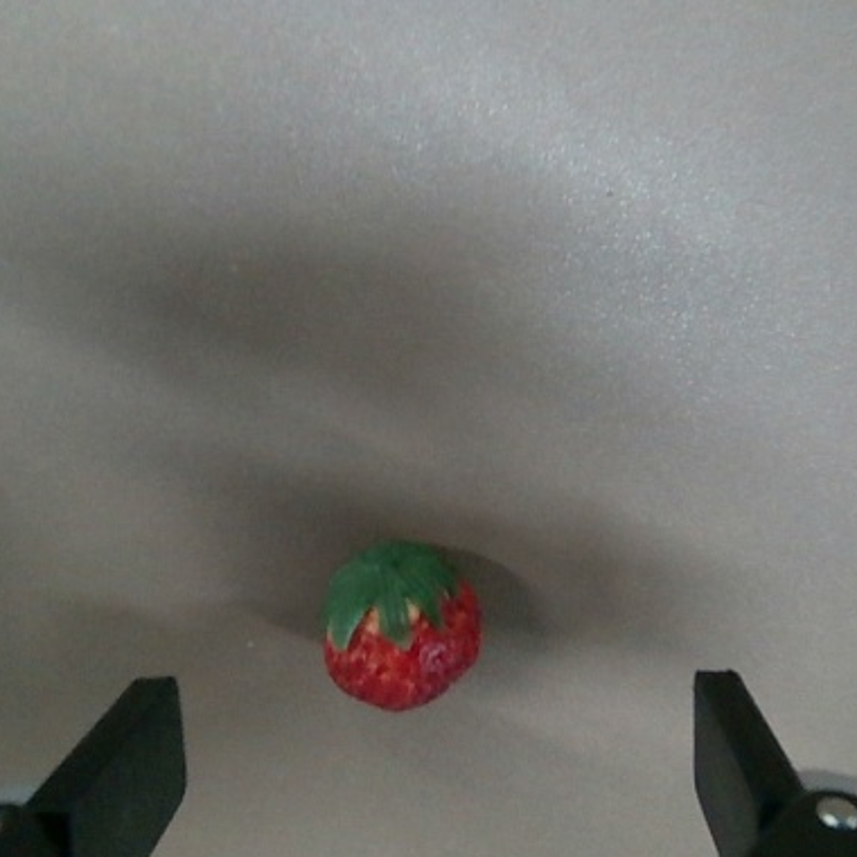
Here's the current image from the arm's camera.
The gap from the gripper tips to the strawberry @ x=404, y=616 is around 0.018 m.
